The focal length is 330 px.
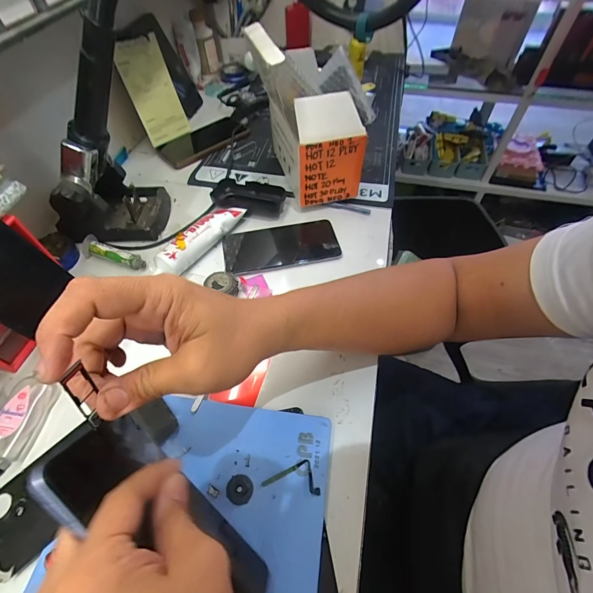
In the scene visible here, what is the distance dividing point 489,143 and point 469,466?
4.565 ft

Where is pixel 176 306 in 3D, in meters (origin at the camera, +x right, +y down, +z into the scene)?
(-0.071, 0.006, 0.191)

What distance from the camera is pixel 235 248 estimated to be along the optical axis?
0.472 meters

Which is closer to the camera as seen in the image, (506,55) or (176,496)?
(176,496)

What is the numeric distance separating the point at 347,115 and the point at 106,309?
0.384 m

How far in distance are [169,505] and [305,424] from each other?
5.53 inches

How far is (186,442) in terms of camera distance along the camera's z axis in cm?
30.3

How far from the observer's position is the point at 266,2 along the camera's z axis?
0.800 meters

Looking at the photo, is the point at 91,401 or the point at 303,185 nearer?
the point at 91,401

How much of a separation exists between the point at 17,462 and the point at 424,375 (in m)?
0.541

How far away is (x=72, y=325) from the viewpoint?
0.162m

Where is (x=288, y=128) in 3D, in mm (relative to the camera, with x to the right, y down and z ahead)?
(-10, -228, 441)

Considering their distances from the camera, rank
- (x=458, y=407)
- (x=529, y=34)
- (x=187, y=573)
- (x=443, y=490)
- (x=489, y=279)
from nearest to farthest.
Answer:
(x=187, y=573)
(x=489, y=279)
(x=443, y=490)
(x=458, y=407)
(x=529, y=34)

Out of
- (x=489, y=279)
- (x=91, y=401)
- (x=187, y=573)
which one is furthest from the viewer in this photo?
(x=489, y=279)

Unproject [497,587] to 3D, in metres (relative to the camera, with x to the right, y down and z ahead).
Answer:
(0.186, 0.269, 0.301)

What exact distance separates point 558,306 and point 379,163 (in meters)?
0.403

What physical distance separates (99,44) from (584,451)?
0.539 meters

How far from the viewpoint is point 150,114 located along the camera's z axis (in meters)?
0.578

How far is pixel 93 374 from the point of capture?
19.7cm

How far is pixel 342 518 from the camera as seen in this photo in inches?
10.85

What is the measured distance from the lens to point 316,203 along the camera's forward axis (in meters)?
0.486

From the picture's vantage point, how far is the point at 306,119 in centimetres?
39.7

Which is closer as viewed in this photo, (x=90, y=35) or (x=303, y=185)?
(x=90, y=35)
